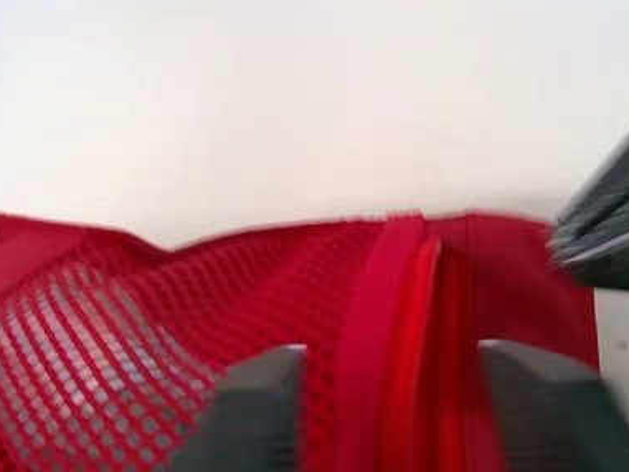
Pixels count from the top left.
Operator: If I'm looking through this camera, how far away is the zip at (411, 276)? In inches, please.
Robot: 5.6 in
Operator: How far off is the surface at (218, 261) from whoever took this picture? In inches, please.
Robot: 6.6 in
Operator: Is the surface at (605, 172) out past 2.5 in from the camera?
Robot: yes
Operator: Taking the surface at (395, 433) as the reference, how far behind it is the surface at (583, 324) in depth? In inches, please.
Robot: 1.3 in
Operator: Give an estimate of the distance between the surface at (218, 261) and the zip at (411, 276). In inches, please.
Robot: 2.1 in
